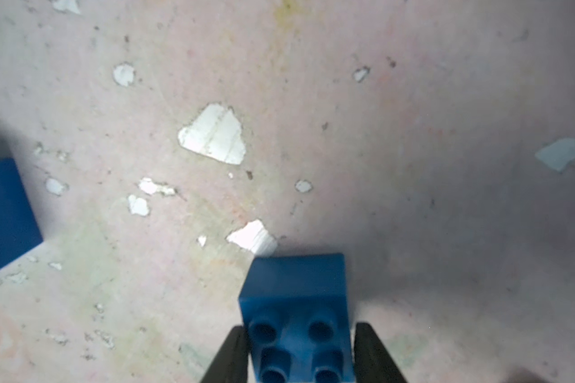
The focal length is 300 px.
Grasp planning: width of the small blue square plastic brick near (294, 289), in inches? 1.2 inches
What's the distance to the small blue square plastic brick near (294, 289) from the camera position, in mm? 88 millimetres
